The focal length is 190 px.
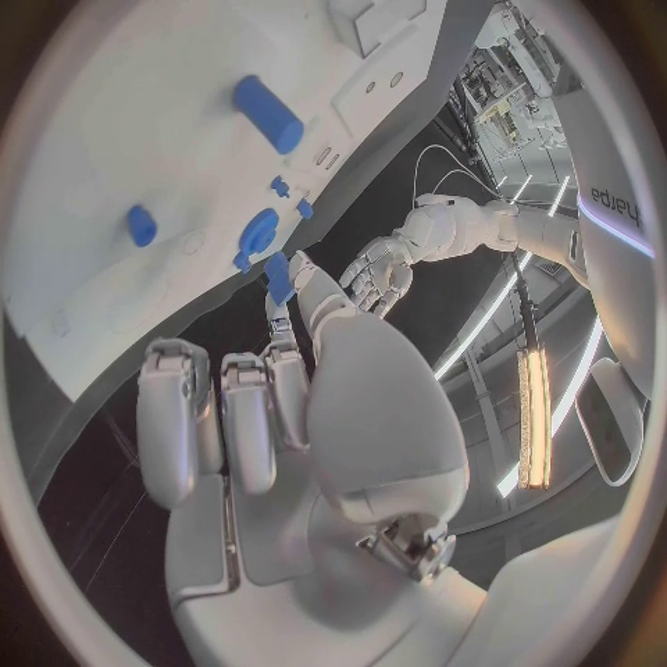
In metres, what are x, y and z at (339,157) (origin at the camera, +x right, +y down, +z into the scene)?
(0.019, -0.210, 0.232)

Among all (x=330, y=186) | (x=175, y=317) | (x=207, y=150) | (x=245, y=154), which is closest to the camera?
(x=207, y=150)

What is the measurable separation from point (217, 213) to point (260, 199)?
62 millimetres

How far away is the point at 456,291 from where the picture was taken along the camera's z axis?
1128mm

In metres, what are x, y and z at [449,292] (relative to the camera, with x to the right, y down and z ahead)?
(0.849, -0.226, 1.128)

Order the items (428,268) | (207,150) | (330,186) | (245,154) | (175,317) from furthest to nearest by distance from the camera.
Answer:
(428,268) > (330,186) > (175,317) > (245,154) > (207,150)

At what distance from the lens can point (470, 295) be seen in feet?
3.752

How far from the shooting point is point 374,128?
0.227 m

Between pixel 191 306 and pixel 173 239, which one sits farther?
pixel 191 306

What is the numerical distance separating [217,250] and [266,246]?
73 mm

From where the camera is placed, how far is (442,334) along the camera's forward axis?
4.055ft

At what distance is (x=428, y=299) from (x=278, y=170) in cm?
122.3

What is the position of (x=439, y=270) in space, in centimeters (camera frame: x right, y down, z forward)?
(73.8, -33.1, 107.3)

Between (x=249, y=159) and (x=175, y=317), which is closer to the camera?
(x=249, y=159)

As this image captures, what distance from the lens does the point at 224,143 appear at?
0.253ft

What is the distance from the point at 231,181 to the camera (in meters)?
0.112

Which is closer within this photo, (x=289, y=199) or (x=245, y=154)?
(x=245, y=154)

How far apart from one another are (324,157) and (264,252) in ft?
0.575

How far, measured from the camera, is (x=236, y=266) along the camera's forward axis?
0.233 metres

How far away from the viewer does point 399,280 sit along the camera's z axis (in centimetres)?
26.6

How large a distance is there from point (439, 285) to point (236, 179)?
130.1cm

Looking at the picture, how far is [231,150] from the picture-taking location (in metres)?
0.086

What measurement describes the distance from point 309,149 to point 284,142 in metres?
0.126
